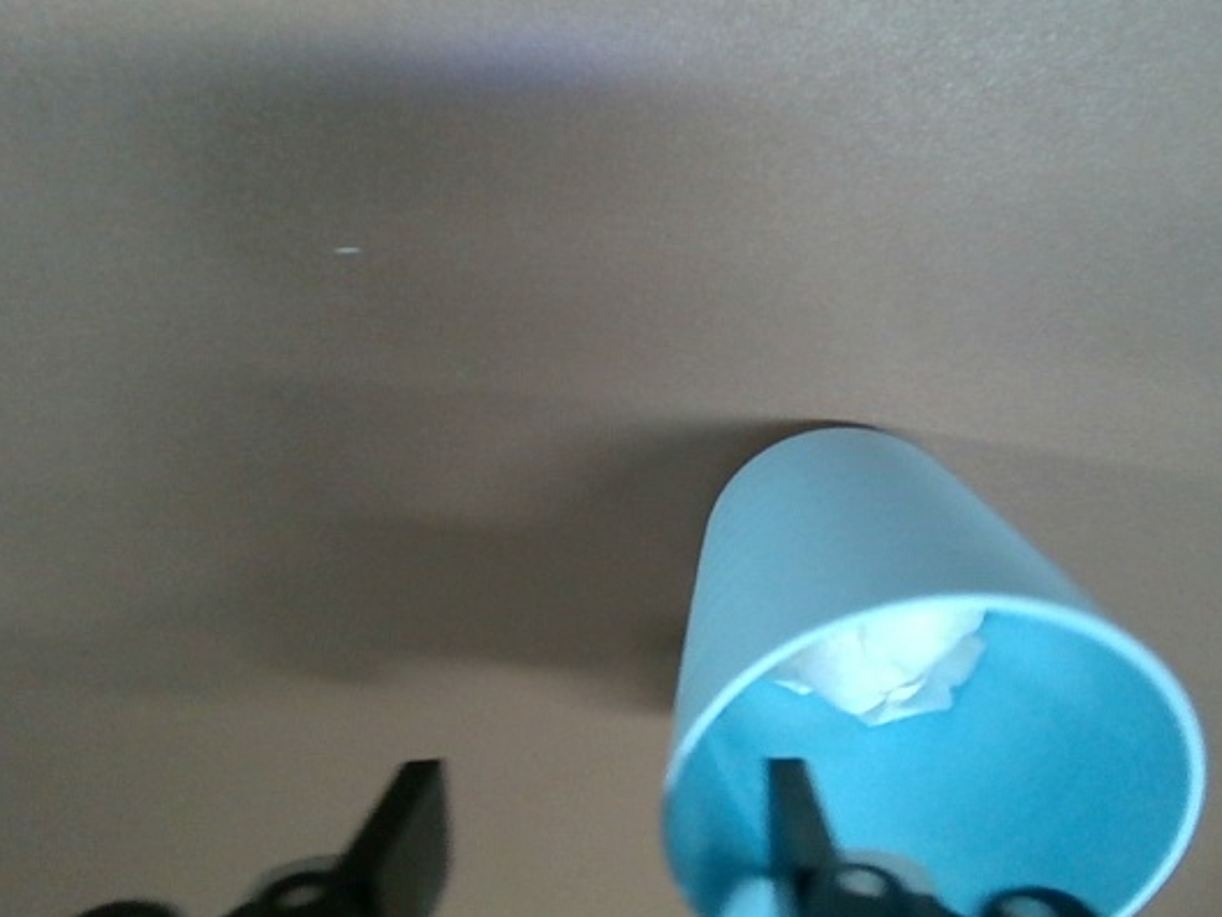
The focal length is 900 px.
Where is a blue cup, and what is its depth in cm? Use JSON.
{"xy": [1058, 776], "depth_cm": 14.3}
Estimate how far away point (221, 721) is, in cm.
20.7
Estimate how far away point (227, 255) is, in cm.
16.3
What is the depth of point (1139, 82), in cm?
15.4
